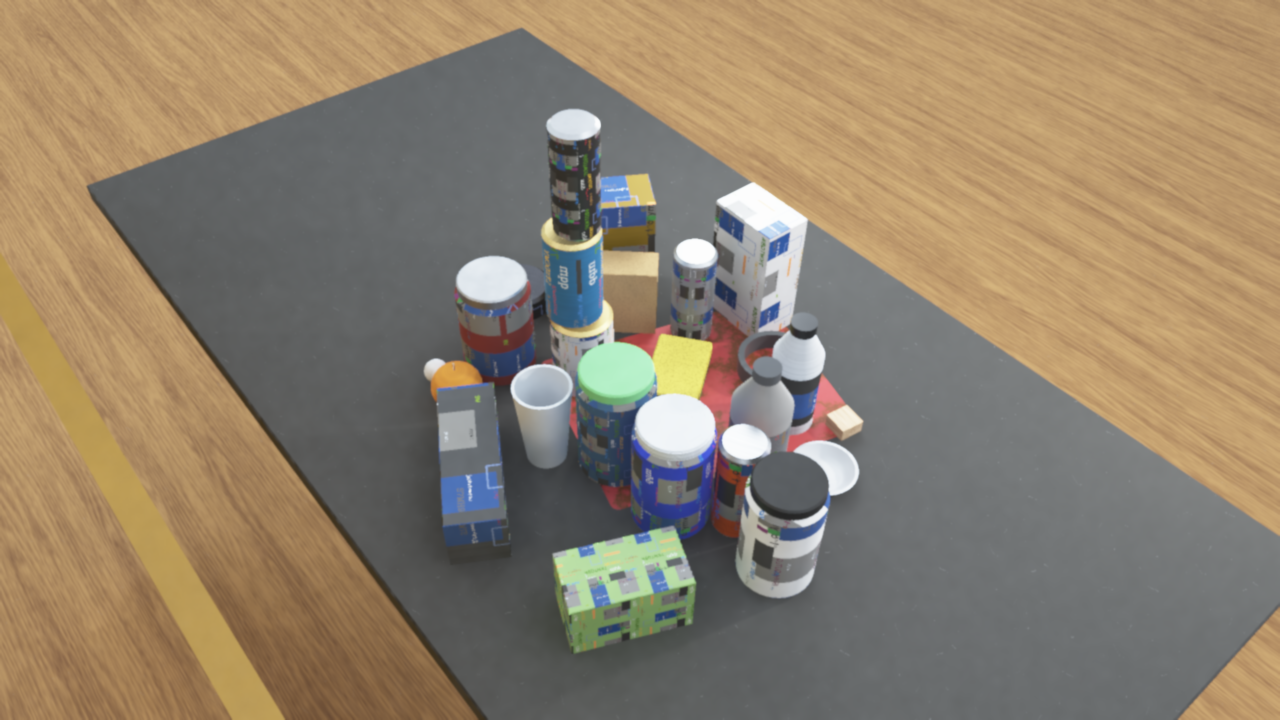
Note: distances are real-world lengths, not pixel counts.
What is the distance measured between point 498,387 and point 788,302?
38.1cm

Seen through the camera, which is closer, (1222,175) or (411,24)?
(1222,175)

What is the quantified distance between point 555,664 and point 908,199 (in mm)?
2279

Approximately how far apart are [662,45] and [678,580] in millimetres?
2899

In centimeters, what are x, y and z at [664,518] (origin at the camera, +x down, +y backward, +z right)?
(16.6, -109.5, 2.6)

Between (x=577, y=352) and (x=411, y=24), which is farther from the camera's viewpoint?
(x=411, y=24)

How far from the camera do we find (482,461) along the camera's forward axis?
111.3 cm

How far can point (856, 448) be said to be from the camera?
1.223m

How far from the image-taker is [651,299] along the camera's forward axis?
1.311 m

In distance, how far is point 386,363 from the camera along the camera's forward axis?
1.311 m

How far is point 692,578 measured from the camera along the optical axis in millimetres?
1008

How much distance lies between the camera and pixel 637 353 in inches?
43.88

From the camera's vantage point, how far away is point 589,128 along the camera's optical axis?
1.030 meters

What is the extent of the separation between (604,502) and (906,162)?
2.262 m

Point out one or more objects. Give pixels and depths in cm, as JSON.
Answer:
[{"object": "box", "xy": [757, 259], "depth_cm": 126.0}, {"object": "can", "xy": [735, 474], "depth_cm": 105.1}]

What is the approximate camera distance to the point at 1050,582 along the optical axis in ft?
3.602

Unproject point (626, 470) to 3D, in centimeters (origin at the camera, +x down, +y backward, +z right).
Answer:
(12.2, -115.3, -1.5)

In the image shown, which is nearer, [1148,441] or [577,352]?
[577,352]
